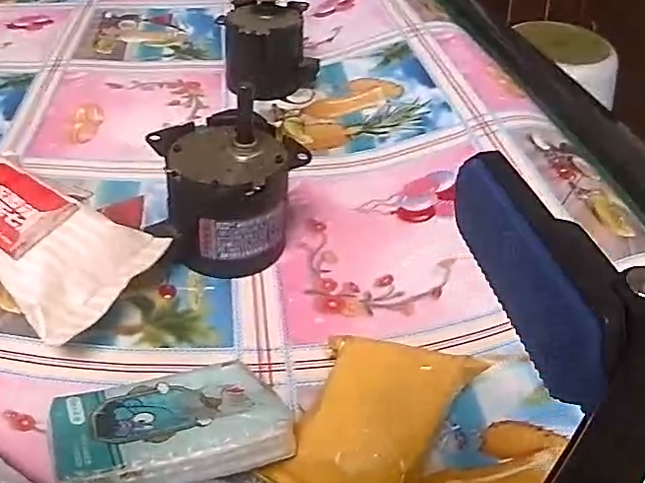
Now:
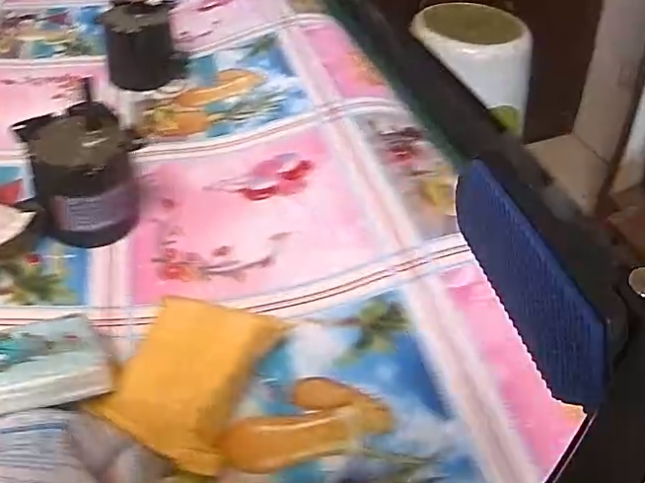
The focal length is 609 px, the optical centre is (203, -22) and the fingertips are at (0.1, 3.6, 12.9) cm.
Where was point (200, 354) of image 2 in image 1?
[388, 405]
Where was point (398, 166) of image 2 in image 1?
[564, 184]
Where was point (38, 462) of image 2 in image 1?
out of view
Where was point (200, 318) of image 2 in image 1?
[389, 364]
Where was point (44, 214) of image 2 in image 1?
[182, 239]
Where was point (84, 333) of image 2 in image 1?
[248, 385]
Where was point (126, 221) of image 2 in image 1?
[276, 247]
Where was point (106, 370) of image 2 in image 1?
[286, 433]
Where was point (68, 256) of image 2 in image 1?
[207, 288]
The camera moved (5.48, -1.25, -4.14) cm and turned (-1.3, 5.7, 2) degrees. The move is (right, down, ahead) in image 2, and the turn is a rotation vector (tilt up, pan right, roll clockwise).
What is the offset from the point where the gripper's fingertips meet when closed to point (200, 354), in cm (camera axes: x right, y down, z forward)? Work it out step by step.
Same point in image 1: (388, 405)
Lens distortion: too large to triangulate
Depth by eye ≈ 21.1 cm
Right of the camera ≈ -0.1 cm
Down from the camera ≈ 15.1 cm
From the fingertips = (right, down, depth) - fingertips = (-0.1, 15.1, 21.1) - (0.1, 3.6, 12.9) = (-0.2, 11.5, 8.2) cm
Would closing now pinch that exact spot? no
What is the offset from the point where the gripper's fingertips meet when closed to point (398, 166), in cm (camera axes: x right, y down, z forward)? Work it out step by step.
Same point in image 1: (564, 184)
Lens distortion: too large to triangulate
Depth by eye ≈ 33.7 cm
Right of the camera ≈ 11.6 cm
Down from the camera ≈ 11.2 cm
From the fingertips = (right, down, depth) - fingertips = (11.6, 11.2, 33.7) - (0.1, 3.6, 12.9) = (11.5, 7.6, 20.8) cm
Would closing now pinch that exact spot? no
